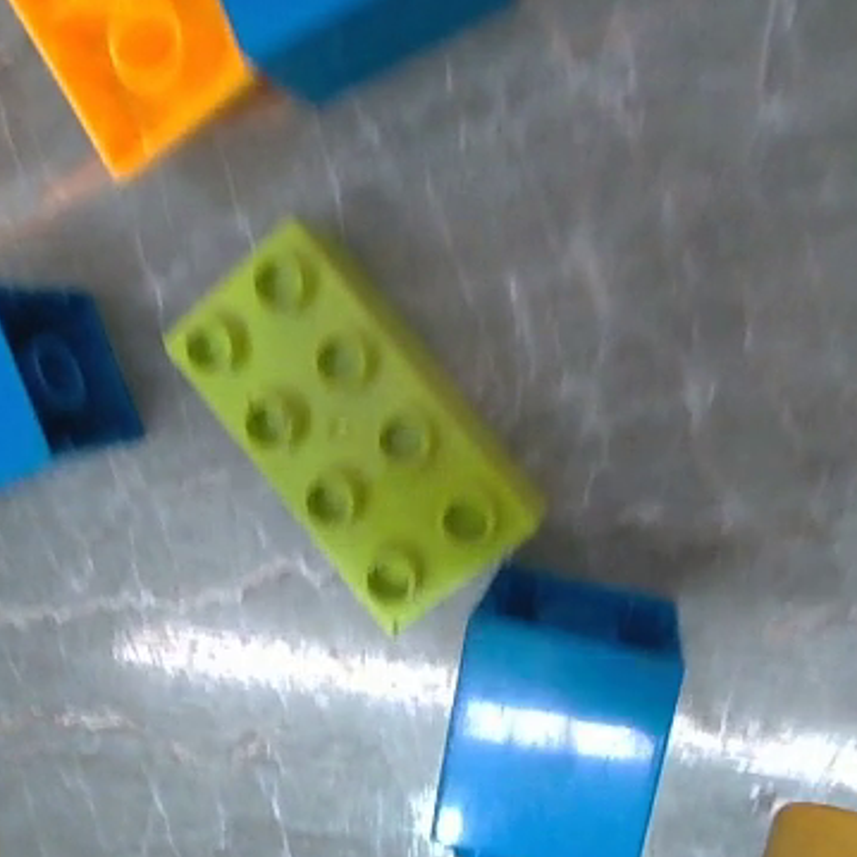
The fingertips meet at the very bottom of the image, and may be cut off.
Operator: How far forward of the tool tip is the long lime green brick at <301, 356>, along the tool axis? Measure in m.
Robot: 0.077 m.
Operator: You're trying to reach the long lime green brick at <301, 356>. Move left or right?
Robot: Left.
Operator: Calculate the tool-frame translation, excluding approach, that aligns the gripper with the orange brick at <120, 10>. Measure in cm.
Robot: Left by 4.2 cm / up by 7.8 cm.
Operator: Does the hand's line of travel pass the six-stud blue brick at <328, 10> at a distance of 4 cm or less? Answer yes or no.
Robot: No.
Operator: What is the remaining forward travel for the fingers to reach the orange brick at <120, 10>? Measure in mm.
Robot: 100 mm.
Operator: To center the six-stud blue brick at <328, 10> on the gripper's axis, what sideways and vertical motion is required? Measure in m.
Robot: Left by 0.007 m / up by 0.077 m.
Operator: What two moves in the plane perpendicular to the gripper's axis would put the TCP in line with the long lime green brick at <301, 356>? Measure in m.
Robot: Left by 0.013 m / up by 0.027 m.
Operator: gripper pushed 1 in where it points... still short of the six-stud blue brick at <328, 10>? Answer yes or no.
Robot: Yes.
